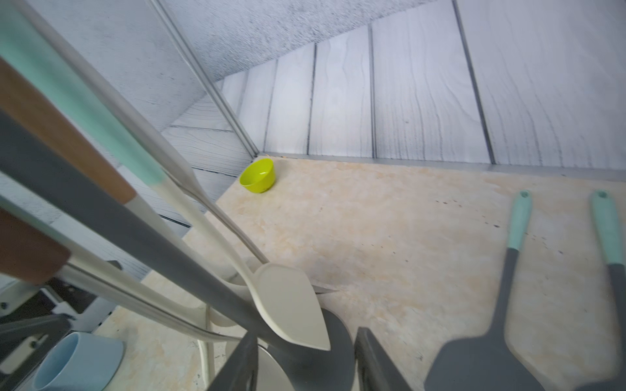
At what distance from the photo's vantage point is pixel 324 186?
53.6 cm

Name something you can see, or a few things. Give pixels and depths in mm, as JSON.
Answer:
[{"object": "blue cup", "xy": [77, 362], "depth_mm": 391}]

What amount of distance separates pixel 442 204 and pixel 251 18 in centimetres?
55.4

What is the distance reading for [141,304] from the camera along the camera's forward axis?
0.495ft

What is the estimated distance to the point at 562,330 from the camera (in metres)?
0.228

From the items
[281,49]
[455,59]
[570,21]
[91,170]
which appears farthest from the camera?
[281,49]

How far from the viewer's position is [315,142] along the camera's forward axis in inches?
24.71

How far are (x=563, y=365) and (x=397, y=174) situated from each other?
1.082ft

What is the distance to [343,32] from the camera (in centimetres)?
41.9

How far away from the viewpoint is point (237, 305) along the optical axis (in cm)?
19.6

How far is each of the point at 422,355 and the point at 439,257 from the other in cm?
12.7

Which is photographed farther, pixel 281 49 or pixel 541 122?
pixel 281 49

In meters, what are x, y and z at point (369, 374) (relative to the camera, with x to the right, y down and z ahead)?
(0.020, 0.052, 0.073)

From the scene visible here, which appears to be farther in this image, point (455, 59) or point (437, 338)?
point (455, 59)

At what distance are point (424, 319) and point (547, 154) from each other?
0.984 ft

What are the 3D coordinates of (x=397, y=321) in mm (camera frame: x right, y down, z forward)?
(119, 141, 294)

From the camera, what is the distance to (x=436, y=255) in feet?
1.071

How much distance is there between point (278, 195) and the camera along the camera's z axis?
1.935 feet
